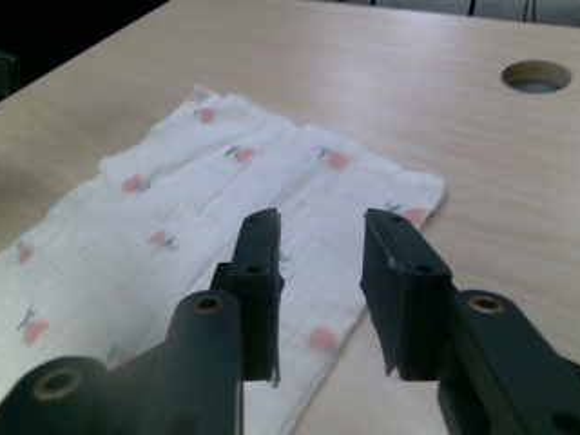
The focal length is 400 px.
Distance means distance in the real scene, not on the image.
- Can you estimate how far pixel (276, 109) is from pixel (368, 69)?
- ~9.7 centimeters
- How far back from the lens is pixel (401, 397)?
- ~18.3 centimeters
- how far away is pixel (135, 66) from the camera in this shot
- ~48.8 centimeters
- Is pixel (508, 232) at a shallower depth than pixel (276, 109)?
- Yes
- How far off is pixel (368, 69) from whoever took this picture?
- ~37.2 centimeters
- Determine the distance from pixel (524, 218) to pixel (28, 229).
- ~36.8 centimeters
